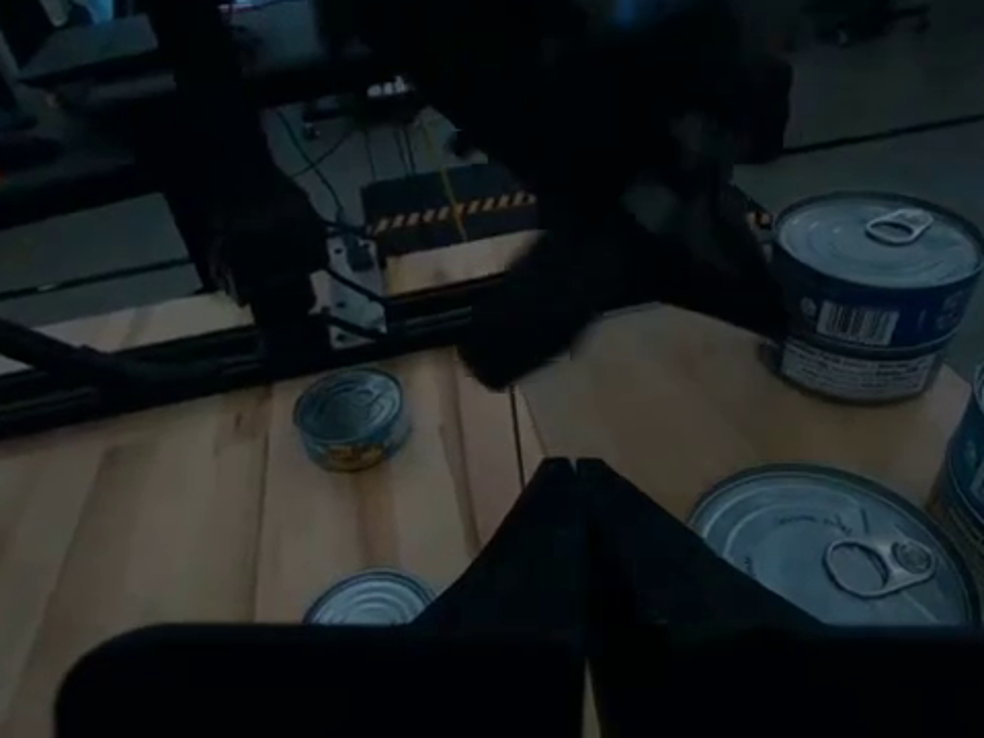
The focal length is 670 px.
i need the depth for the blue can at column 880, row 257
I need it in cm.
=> Approximately 28.7 cm
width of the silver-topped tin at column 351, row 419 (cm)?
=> Approximately 7.9 cm
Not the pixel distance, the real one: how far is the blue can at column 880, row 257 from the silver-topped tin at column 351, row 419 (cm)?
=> Approximately 36.0 cm
